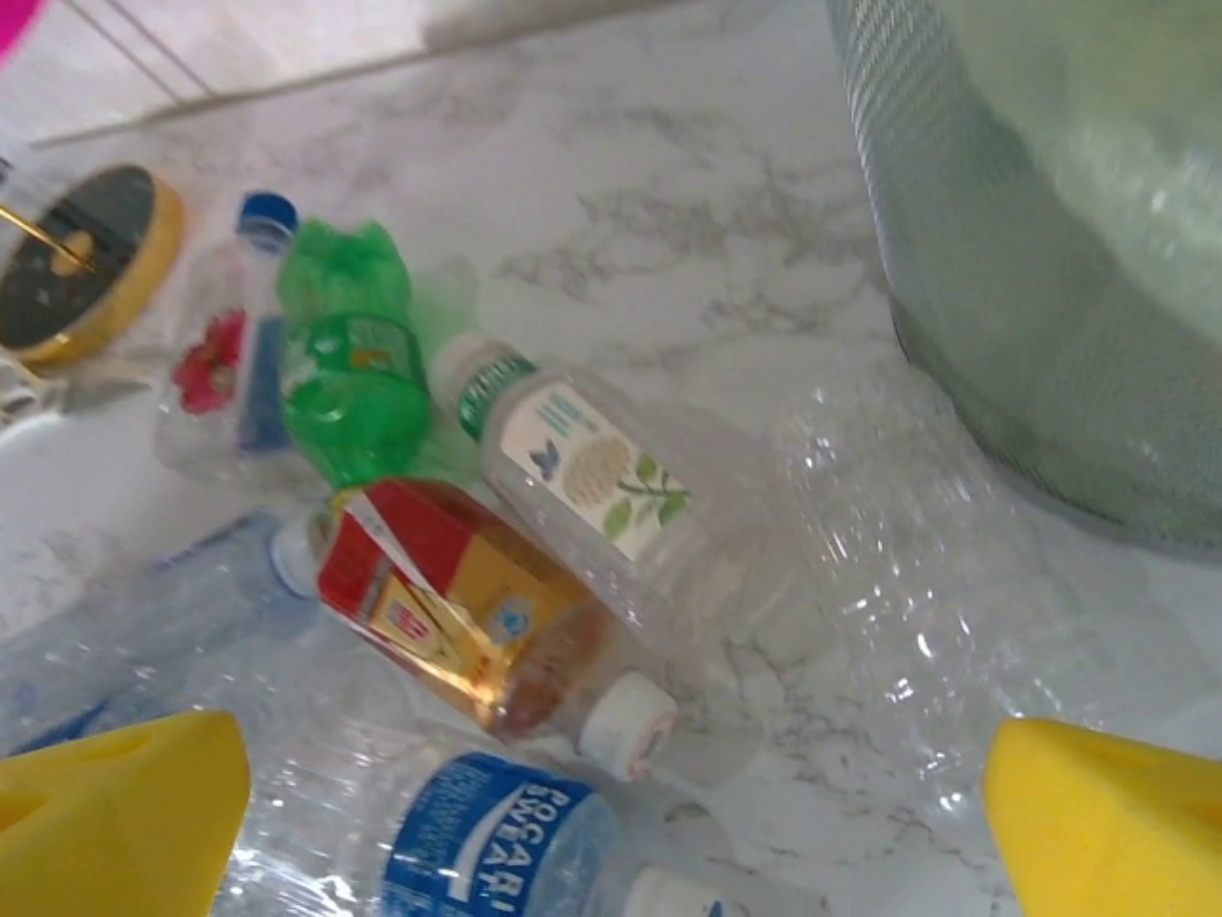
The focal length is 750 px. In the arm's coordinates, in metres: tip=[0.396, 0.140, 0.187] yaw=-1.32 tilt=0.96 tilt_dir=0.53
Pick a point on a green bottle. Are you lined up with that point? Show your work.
Green bottle: at (358, 415)
Spot straight below the gripper: (813, 811)
Gap right in the image ≈ -0.159 m
Gap up in the image ≈ 0.146 m
Image right, in the arm's axes = (cos(yaw), sin(yaw)) = (cos(-1.32), sin(-1.32)) = (0.248, -0.969)
Image up, in the arm's axes = (-sin(yaw), cos(yaw)) = (0.969, 0.248)
Move = gap right × image right + gap up × image up = -0.159 × (0.248, -0.969) + 0.146 × (0.969, 0.248) = (0.102, 0.190) m
Target = tip + move = (0.396, 0.140) + (0.102, 0.190) = (0.498, 0.330) m
Length of the move = √(0.102² + 0.190²) = 0.216 m
Lined up (within 0.02 m)? 0.216 ≥ 0.02, so no
